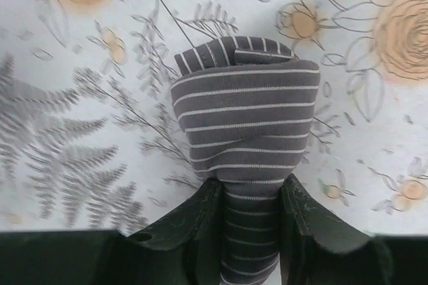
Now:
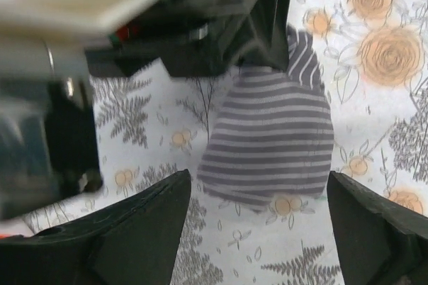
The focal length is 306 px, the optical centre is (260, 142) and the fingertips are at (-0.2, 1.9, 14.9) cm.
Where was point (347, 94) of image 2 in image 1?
[373, 108]
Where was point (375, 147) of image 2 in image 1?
out of view
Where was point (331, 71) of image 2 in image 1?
[340, 84]
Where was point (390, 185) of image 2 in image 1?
out of view
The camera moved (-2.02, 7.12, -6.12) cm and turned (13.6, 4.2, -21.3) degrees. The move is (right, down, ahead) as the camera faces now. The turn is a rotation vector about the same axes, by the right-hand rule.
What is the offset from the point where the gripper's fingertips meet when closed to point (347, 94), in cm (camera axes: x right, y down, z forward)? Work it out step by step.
Match in image 1: (373, 108)
Lens distortion: small
With the camera's turn undone = (373, 108) rotated by (-13.6, -4.2, 21.3) degrees = (341, 218)
Disparity in y = 218 - 94 = 124 px
Pixels from centre = 218 - 142 = 76 px
Depth = (focal length · move down - pixels from centre · move ahead) / disparity = (306 · 7.12 - 76 · (-6.12)) / 124 = (2178.72 - (-465.12)) / 124 = 2643.84 / 124 = 21.3 cm
Right of the camera = (x - centre x) · depth / focal length = (347 - 260) · 21.3 / 306 = 6.1 cm
Down from the camera = (y - centre y) · depth / focal length = (94 - 142) · 21.3 / 306 = -3.3 cm
Offset = (right, down, depth) - fingertips = (6.1, -3.3, 21.3) - (-0.2, 1.9, 14.9) = (6.3, -5.2, 6.4) cm
Between the fingers? no
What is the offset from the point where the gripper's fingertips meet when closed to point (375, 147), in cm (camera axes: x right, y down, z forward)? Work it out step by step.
Match in image 1: out of view, so can't triangulate
Depth by eye ≈ 21.1 cm
Right of the camera = (x - centre x) · depth / focal length = (375 - 260) · 21.1 / 306 = 7.9 cm
Down from the camera = (y - centre y) · depth / focal length = (147 - 142) · 21.1 / 306 = 0.3 cm
Offset = (right, down, depth) - fingertips = (7.9, 0.3, 21.1) - (-0.2, 1.9, 14.9) = (8.1, -1.6, 6.2) cm
Between the fingers? no
